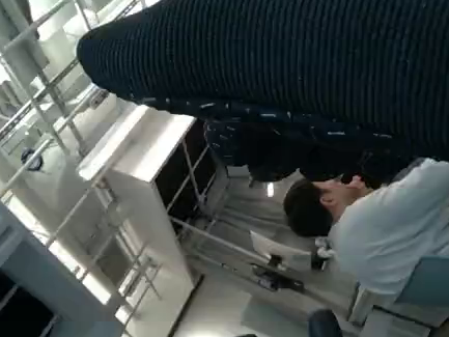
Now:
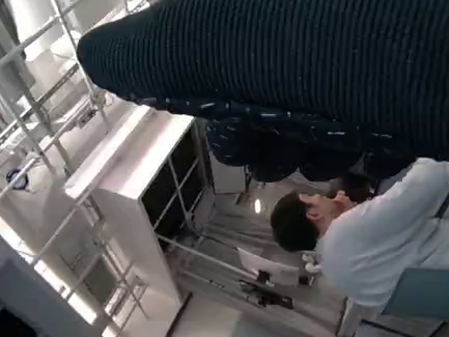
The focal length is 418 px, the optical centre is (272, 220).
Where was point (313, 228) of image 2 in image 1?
[327, 214]
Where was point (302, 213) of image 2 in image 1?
[316, 198]
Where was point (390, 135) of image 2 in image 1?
on the gripper
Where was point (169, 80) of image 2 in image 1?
on the gripper
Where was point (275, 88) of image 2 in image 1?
on the gripper
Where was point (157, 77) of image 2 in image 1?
on the gripper
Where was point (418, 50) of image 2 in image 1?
on the gripper
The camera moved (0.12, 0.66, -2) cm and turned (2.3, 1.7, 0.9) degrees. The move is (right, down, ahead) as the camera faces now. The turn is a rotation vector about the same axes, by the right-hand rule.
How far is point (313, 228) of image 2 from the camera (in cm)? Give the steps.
Match in image 1: (327, 214)
Lens distortion: small
With the camera's turn undone = (327, 214) rotated by (-2.3, -1.7, -0.9) degrees = (314, 230)
Disparity in y = 230 − 228 = 2 px, too small to triangulate
Estimated depth ≈ 124.0 cm
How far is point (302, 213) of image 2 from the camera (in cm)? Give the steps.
Match in image 1: (316, 198)
Lens distortion: small
With the camera's turn undone = (316, 198) rotated by (-2.3, -1.7, -0.9) degrees = (303, 214)
Disparity in x = 303 − 302 = 1 px, too small to triangulate
Estimated depth ≈ 124.6 cm
